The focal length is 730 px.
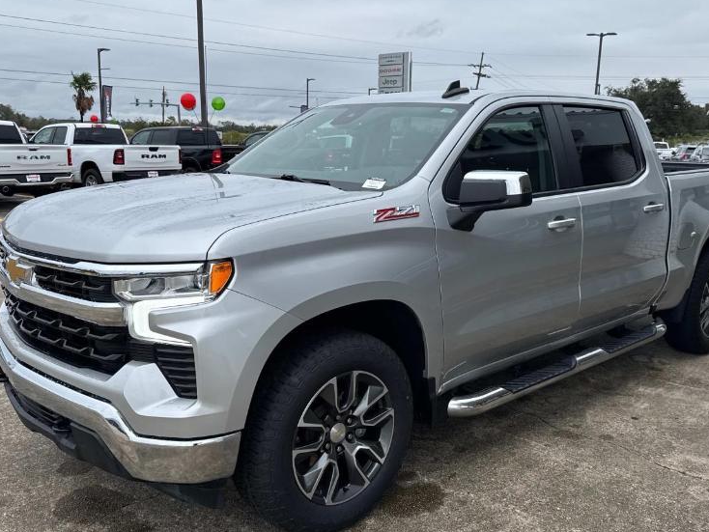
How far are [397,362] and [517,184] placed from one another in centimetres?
88

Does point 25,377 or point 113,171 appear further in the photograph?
point 113,171

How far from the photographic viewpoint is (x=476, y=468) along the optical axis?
3.52 metres

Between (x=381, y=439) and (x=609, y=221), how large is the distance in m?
1.88

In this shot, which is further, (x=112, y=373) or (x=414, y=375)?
(x=414, y=375)

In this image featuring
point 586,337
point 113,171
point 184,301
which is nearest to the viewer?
point 184,301

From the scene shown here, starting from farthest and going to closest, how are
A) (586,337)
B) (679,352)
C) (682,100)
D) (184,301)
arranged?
(682,100), (679,352), (586,337), (184,301)

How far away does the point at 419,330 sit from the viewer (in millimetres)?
3111

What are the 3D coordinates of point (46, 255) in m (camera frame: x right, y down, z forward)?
(-1.16, -0.04, 2.79)

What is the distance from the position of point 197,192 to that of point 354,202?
2.54ft

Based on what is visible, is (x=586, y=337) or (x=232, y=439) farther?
(x=586, y=337)

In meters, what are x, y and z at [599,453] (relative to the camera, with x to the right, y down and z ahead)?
(1.25, 0.96, 3.68)

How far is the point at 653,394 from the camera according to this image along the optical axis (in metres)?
4.51

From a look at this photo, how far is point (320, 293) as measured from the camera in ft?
8.81

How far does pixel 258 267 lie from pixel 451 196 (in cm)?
106

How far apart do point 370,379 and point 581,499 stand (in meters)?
1.14

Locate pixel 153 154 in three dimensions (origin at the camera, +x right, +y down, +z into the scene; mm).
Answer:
(-4542, -2535, 16577)

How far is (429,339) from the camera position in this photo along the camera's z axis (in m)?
3.13

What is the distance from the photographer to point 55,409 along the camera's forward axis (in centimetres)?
275

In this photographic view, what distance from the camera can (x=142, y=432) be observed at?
8.17 ft

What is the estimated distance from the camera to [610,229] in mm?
4003

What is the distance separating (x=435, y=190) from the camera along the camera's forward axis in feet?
10.4

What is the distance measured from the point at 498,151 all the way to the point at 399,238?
34.7 inches
